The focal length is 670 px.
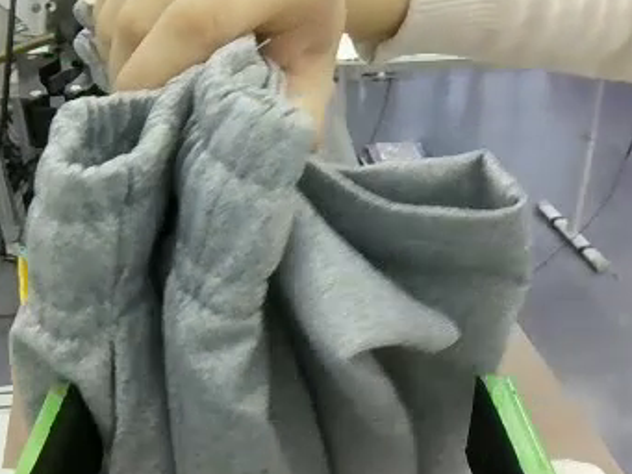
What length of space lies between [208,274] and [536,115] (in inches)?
148.88

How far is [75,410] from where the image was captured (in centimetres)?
11.9

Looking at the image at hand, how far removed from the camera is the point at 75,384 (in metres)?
0.123

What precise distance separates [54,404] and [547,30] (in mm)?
276

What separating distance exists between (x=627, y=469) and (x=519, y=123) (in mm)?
2318

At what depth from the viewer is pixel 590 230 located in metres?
2.575

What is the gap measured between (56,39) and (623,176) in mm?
3049

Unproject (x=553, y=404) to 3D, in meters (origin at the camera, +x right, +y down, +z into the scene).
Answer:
(0.252, 0.179, 0.670)

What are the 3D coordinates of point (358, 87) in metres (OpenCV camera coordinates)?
(0.263, -0.906, 4.022)

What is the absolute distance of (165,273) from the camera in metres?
0.125

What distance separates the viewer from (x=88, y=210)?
0.116 m

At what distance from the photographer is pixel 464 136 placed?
3395mm

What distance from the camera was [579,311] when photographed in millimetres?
2147

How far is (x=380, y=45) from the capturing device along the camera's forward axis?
0.925ft

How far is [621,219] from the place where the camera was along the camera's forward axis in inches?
103.74

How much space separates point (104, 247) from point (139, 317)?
0.016m

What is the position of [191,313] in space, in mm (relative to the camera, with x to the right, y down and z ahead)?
(-22, 14, 119)
